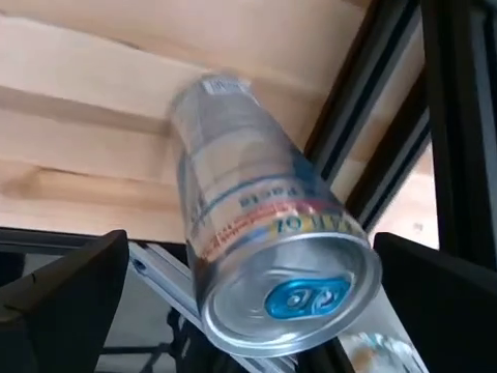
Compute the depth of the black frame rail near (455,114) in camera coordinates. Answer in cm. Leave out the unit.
12.7

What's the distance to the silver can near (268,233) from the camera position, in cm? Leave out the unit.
8.8

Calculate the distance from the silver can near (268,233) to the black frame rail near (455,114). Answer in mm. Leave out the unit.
94

